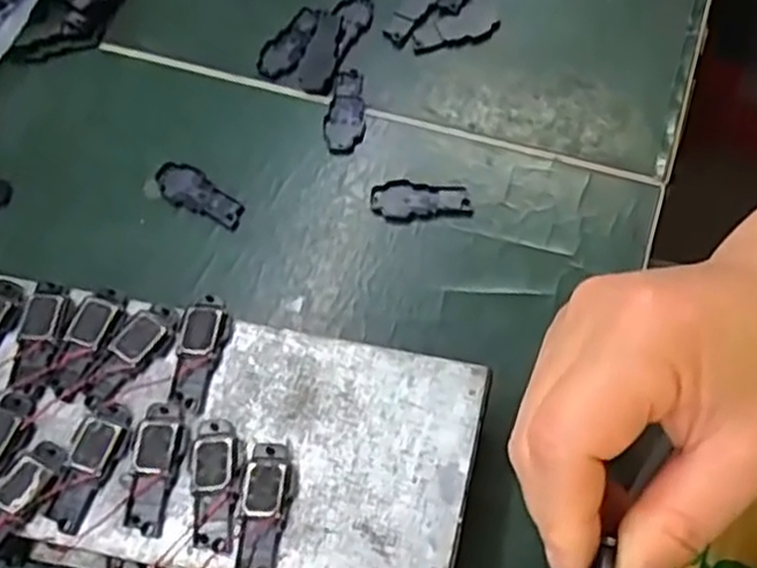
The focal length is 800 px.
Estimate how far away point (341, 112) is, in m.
0.329
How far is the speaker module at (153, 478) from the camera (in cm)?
24.4
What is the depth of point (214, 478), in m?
0.240
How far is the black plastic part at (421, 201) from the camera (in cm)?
31.2
